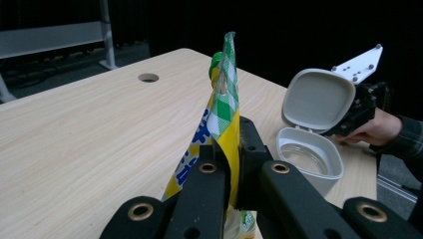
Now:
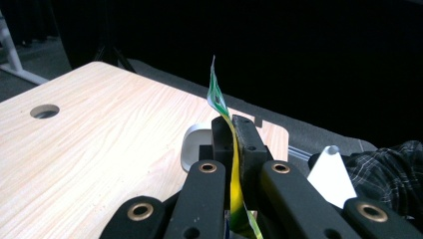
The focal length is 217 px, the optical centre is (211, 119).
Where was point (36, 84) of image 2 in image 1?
hidden
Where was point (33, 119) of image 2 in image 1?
[140, 82]
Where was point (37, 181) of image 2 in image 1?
[144, 124]
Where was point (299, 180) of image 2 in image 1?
on the gripper
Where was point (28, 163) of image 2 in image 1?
[138, 110]
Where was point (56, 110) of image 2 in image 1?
[156, 78]
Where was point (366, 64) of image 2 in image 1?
out of view
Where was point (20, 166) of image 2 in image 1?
[132, 111]
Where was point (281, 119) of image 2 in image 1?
hidden
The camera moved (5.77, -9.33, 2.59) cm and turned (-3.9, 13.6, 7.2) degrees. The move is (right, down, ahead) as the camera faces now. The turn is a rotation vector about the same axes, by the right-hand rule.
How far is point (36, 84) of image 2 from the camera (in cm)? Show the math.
Match in image 1: hidden, so can't triangulate
Depth ≈ 151.8 cm
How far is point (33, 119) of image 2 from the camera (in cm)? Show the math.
Match in image 1: (140, 82)
Lens distortion: small
Without the rotation = (140, 82) rotated by (3.9, -13.6, -7.2) degrees = (70, 75)
Shift in y = 75 − 119 = -44 px
Pixels from centre = 75 − 119 = -44 px
Depth = (focal length × move down − pixels from centre × move ahead) ÷ shift = (217 × (-9.33) − (-44) × 2.59) ÷ (-44) = (-2024.61 − (-113.96)) ÷ (-44) = -1910.65 ÷ (-44) = 43.4 cm
